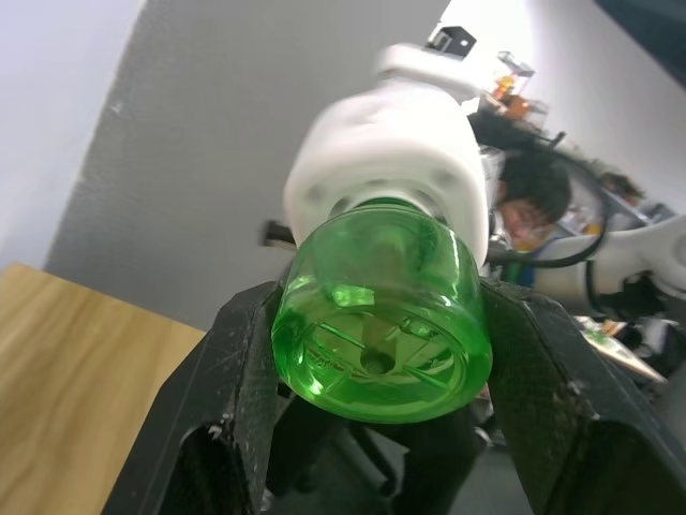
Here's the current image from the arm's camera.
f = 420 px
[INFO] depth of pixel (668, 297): 280mm
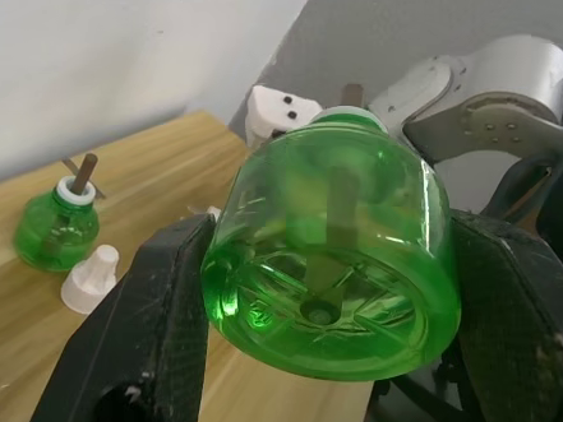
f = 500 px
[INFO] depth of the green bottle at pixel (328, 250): 78mm
